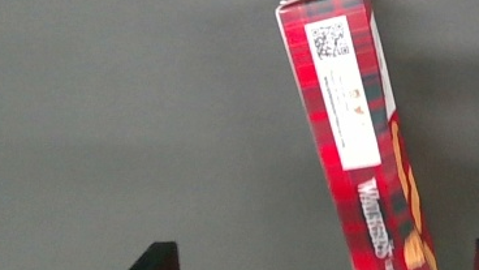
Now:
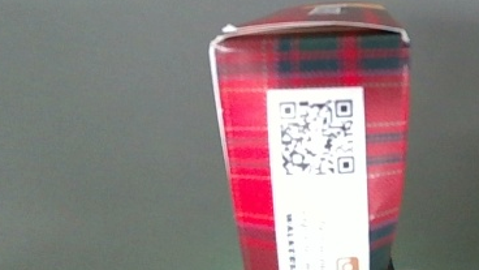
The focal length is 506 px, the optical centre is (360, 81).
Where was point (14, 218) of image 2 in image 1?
out of view
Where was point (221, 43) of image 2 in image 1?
moved
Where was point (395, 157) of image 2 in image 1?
moved
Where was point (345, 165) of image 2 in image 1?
moved
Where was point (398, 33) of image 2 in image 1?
moved
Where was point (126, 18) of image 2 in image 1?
[129, 180]
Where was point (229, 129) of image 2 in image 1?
moved
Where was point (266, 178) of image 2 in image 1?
moved
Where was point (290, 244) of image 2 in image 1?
moved
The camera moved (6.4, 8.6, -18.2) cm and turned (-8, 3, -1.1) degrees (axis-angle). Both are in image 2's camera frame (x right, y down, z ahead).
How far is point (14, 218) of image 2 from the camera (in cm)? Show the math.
Same point in image 1: out of view, so can't triangulate
Depth ≈ 65.2 cm
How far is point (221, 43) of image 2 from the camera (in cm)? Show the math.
Same point in image 1: it moved, so can't triangulate
Depth ≈ 9.8 cm
